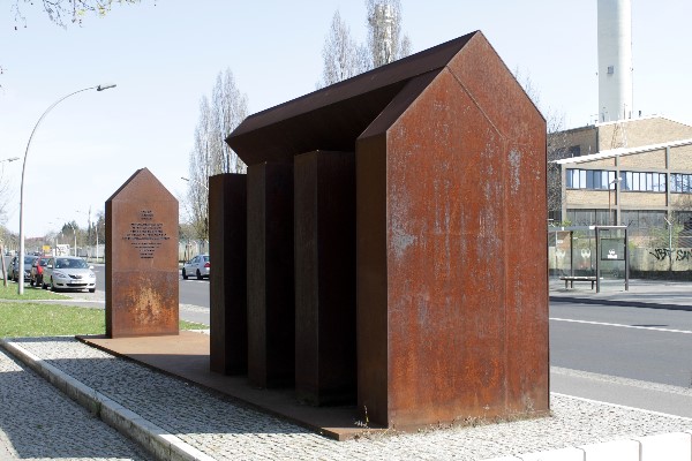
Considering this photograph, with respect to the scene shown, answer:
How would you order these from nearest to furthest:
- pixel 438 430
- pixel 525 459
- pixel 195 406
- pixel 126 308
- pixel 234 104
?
pixel 525 459
pixel 438 430
pixel 195 406
pixel 126 308
pixel 234 104

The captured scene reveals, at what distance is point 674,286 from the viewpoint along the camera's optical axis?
32.5m

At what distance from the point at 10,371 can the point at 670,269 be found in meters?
33.2

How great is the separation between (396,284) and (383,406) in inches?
36.7

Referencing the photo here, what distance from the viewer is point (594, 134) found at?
2466 inches

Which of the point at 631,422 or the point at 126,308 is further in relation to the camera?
the point at 126,308

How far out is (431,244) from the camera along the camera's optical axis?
6.57m

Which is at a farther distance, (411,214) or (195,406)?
(195,406)

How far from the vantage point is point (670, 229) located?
1572 inches

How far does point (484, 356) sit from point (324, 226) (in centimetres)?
177

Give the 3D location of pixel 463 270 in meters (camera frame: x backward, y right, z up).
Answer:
(-6.72, 0.95, -0.32)

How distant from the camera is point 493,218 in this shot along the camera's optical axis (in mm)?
6910

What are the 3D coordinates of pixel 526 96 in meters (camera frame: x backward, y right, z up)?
(-7.09, 1.55, 1.15)

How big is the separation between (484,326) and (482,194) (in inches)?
43.1

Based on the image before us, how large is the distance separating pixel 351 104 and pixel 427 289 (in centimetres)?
220

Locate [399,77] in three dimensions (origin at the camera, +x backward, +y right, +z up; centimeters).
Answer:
(-731, 47, 135)

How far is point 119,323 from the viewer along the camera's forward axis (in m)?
13.6

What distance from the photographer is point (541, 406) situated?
23.4ft

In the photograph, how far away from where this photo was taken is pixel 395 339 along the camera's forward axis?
6289mm

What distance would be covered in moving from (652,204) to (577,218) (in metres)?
8.47

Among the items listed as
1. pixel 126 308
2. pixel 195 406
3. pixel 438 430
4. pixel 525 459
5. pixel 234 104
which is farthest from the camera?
pixel 234 104

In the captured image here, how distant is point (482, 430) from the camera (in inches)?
256
